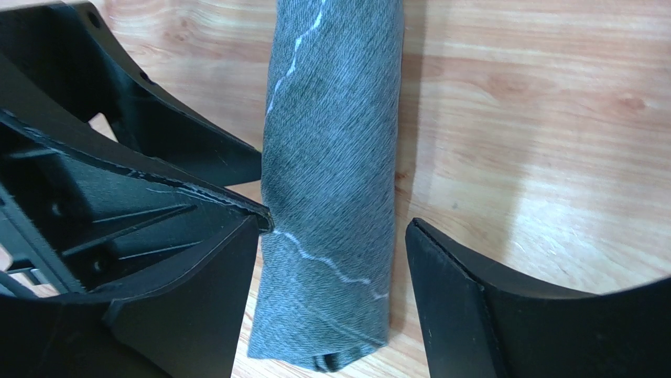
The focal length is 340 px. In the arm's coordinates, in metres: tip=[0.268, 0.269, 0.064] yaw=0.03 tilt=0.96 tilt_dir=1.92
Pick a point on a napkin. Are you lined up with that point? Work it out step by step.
Napkin: at (331, 197)
Where the gripper would land if lowered straight down: (341, 223)
Gap right in the picture ≈ -0.005 m
Gap up in the picture ≈ 0.013 m
Picture right, in the arm's axes = (cos(yaw), sin(yaw)) = (cos(0.03), sin(0.03)) = (1.000, 0.030)
Picture up, in the arm's axes = (-sin(yaw), cos(yaw)) = (-0.030, 1.000)
Move = gap right × picture right + gap up × picture up = -0.005 × (1.000, 0.030) + 0.013 × (-0.030, 1.000) = (-0.005, 0.013) m
Target = tip + move = (0.268, 0.269) + (-0.005, 0.013) = (0.263, 0.282) m
Length of the move = √((-0.005)² + 0.013²) = 0.014 m
Lined up (within 0.02 m)? 0.014 < 0.02, so yes
